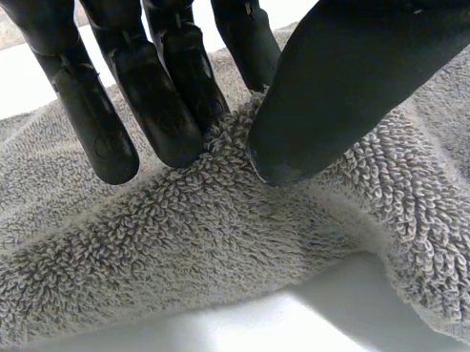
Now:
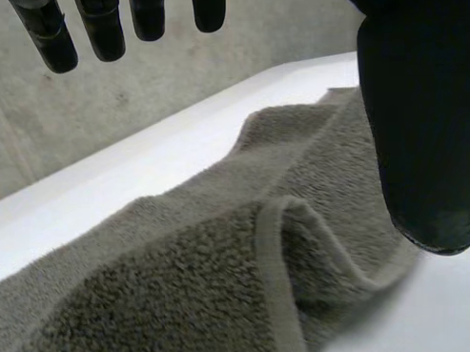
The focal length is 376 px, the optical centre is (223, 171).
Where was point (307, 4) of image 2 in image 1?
out of view
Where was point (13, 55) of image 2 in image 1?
out of view
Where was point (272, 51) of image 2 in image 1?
out of view
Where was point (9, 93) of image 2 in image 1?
out of view
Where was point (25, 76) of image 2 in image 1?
out of view
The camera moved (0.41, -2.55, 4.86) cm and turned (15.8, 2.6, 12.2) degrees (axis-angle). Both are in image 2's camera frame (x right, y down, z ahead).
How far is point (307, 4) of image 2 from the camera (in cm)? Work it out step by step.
Same point in image 1: out of view, so can't triangulate
Estimated depth ≈ 105.8 cm
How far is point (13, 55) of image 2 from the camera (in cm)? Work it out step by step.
Same point in image 1: out of view, so can't triangulate
Estimated depth ≈ 59.8 cm
